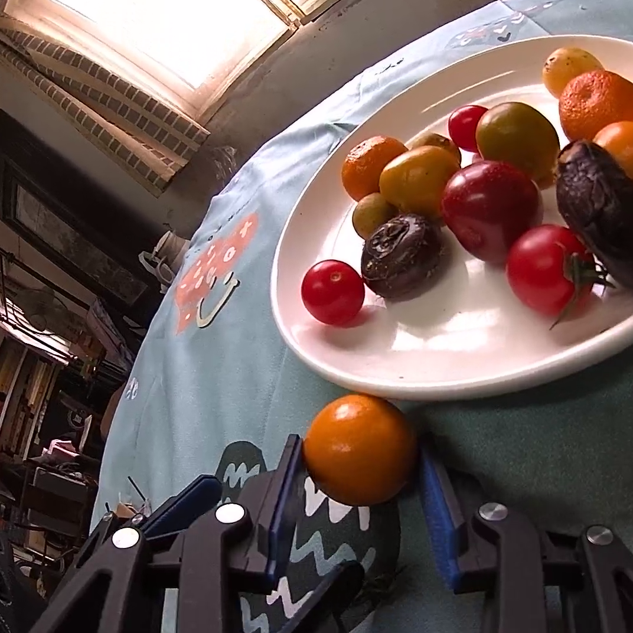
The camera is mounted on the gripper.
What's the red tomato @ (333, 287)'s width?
1.2 inches.
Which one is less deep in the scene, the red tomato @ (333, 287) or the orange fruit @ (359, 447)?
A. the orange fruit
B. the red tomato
A
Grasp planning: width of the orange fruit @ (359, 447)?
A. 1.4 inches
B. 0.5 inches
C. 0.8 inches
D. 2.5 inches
A
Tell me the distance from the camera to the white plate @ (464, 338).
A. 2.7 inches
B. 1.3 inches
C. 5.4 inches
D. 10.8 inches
C
